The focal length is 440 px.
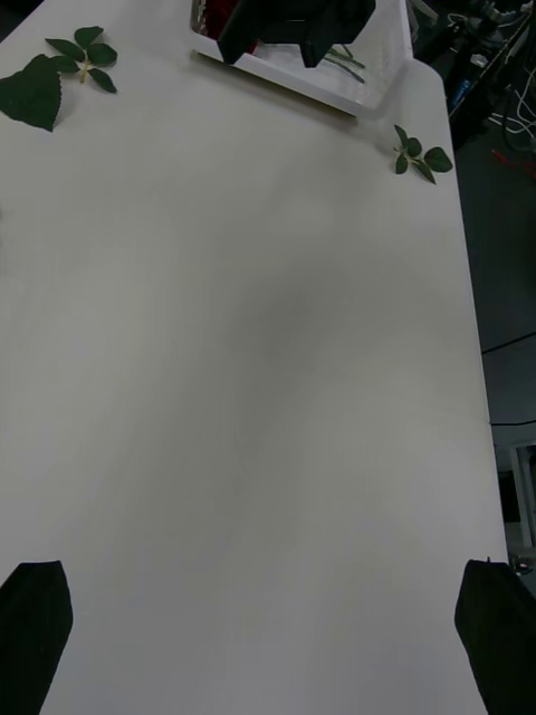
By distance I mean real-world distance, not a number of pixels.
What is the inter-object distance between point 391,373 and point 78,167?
44.8 centimetres

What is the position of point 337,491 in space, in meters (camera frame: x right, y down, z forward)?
(0.071, 0.131, 0.430)

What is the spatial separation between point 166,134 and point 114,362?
0.359 metres

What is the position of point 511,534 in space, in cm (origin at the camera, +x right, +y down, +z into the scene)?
(39.3, 28.3, 69.2)

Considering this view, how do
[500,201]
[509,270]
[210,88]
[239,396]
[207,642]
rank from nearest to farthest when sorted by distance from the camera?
[207,642] < [239,396] < [210,88] < [509,270] < [500,201]

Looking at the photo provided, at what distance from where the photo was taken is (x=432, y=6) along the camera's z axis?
3.096 meters

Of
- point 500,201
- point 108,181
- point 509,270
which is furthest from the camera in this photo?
point 500,201

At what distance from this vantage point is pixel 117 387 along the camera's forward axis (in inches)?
16.10

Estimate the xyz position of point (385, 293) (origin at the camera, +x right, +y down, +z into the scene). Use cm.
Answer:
(16.1, -8.6, 58.5)

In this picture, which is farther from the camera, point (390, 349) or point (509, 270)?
point (509, 270)

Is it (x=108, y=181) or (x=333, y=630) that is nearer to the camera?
(x=333, y=630)

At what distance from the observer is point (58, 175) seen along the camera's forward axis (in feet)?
1.656

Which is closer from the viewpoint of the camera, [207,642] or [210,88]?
[207,642]

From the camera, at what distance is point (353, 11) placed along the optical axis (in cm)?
35.5

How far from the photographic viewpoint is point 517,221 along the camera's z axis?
7.356 ft

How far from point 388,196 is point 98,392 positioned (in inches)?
21.19

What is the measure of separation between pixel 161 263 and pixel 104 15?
495 mm

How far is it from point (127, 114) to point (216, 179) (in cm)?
15.3

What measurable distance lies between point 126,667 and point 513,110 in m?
3.601

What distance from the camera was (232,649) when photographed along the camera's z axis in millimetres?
339

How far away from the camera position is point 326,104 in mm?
766

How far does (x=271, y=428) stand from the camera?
1.438 ft

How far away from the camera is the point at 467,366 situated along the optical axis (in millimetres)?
567
